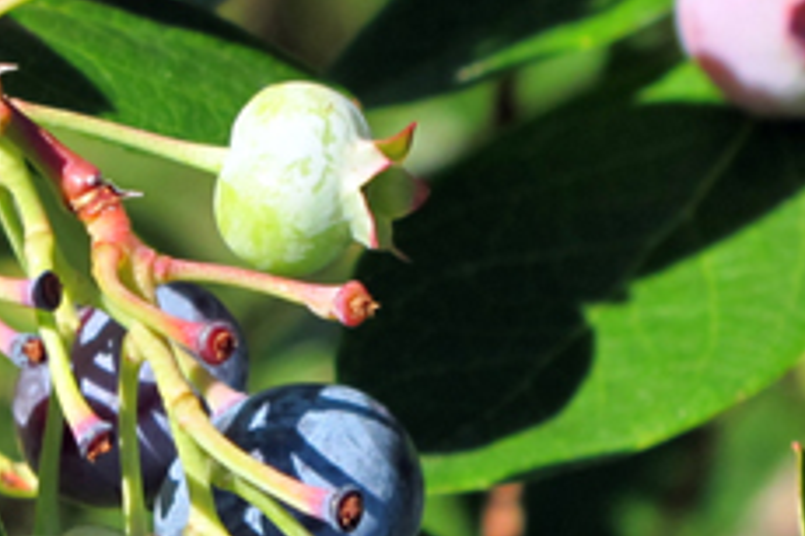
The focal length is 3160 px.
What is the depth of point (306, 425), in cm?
17.8
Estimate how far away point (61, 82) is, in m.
0.197
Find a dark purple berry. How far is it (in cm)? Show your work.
Location: (320, 460)
Edge pixels: (169, 478), (425, 495)
Apparent span = √((425 − 169)² + (495 − 478)²) = 257 px
Real span ≈ 1.5 cm
Distance from the camera = focal length × real span / apparent span = 3160 × 1.5 / 257 = 18.4 cm
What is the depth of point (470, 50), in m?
0.241
